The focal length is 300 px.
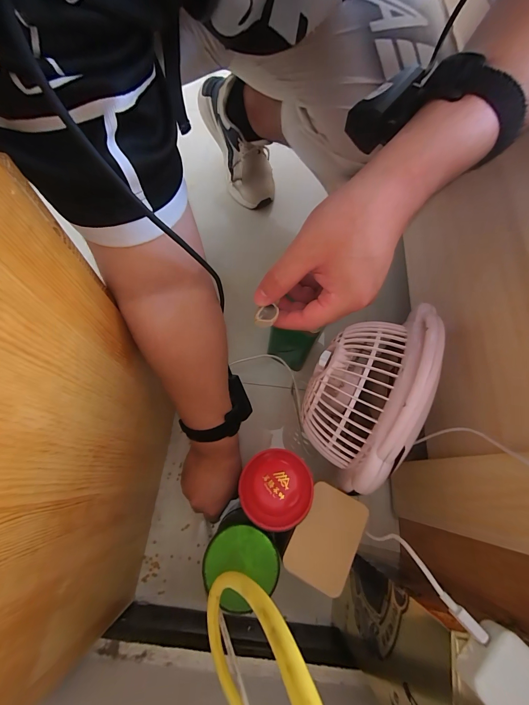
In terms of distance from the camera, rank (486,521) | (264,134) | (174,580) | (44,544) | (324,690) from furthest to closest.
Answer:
(264,134), (174,580), (324,690), (486,521), (44,544)

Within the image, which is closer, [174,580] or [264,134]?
[174,580]

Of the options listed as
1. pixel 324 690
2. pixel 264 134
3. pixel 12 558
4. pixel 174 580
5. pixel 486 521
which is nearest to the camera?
pixel 12 558

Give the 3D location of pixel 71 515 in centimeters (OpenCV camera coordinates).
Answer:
(-16.4, 13.9, 25.4)

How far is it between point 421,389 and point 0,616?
35.6cm

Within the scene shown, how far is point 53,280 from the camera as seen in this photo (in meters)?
0.20

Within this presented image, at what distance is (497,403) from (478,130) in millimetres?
254

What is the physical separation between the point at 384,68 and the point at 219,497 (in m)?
0.60

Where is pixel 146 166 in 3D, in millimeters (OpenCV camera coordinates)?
(-82, -128, 206)

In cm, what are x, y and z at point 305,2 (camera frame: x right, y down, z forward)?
(2.9, -24.5, 20.8)

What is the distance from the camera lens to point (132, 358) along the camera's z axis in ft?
1.10

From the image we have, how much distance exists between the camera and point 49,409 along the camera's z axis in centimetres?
21.3

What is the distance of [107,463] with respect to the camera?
30.8 cm

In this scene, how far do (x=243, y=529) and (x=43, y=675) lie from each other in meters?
0.20

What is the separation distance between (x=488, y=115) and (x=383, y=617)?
42.7cm

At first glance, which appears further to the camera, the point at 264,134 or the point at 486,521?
the point at 264,134

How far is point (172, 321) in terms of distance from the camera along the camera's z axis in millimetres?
293

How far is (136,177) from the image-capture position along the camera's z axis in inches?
7.93

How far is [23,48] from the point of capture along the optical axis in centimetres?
13.2

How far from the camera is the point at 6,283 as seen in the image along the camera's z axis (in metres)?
0.17

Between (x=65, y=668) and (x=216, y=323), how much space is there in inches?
13.81

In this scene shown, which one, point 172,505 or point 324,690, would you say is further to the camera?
point 172,505

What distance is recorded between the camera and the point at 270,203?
0.72 metres
